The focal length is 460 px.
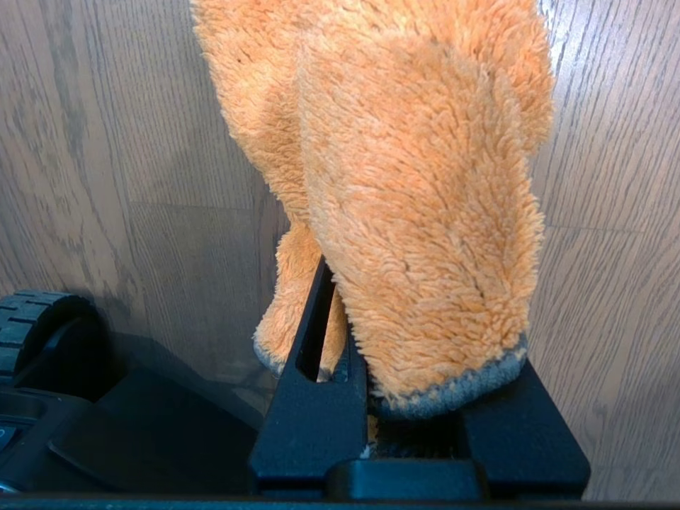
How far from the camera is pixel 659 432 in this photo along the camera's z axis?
0.480 meters

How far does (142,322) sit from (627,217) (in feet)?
1.597

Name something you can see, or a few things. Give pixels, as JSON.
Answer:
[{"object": "cloth", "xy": [411, 212]}]

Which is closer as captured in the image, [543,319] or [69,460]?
[69,460]

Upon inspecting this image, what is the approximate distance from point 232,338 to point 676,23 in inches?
18.86

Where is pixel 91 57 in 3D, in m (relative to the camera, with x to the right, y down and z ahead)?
(-0.203, -0.161, 0.379)

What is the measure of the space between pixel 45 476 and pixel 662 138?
51.1cm

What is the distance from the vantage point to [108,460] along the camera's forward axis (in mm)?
321

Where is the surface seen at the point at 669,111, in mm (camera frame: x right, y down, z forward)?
(265, -116, 358)

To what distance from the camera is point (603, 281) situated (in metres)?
0.422

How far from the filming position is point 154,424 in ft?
1.347

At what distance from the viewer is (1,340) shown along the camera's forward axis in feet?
1.274

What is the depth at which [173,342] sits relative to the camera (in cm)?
50.1

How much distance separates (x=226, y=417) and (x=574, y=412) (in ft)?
1.220

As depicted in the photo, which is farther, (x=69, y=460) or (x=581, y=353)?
(x=581, y=353)

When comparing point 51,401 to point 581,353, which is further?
point 581,353

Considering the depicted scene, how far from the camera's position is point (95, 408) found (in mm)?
345

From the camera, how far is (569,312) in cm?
44.1
